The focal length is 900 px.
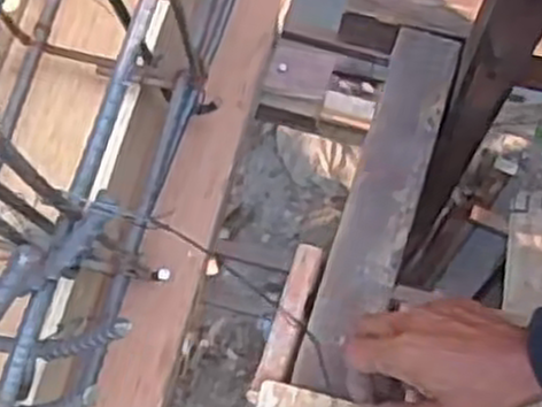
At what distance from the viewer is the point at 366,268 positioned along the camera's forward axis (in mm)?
660

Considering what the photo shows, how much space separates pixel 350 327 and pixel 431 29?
251 mm

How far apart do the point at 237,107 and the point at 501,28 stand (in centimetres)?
30.4

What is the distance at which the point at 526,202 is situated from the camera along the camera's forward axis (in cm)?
233.0

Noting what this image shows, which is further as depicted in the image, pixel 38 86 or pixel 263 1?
pixel 263 1

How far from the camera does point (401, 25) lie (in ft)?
2.359

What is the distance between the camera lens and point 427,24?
719 millimetres

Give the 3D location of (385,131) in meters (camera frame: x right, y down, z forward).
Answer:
(0.090, -0.056, 0.702)

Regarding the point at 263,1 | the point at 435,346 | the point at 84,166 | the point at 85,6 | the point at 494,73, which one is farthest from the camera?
the point at 263,1

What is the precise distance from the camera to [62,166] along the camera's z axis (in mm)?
726

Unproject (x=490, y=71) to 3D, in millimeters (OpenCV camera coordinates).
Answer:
(155, -93, 629)

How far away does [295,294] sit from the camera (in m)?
0.671

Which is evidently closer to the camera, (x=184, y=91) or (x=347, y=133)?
(x=184, y=91)

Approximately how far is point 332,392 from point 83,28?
337 millimetres

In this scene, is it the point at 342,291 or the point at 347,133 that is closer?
the point at 342,291

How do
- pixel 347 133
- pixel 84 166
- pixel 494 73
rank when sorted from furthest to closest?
pixel 347 133
pixel 494 73
pixel 84 166

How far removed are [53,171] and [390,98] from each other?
278 mm

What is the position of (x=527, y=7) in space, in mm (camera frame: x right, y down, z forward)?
(155, -118, 537)

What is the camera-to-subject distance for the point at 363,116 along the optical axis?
3.144 ft

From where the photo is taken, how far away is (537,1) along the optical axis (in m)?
0.529

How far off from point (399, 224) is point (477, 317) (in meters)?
0.132

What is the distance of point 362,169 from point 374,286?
3.65 inches

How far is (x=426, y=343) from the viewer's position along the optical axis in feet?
1.793
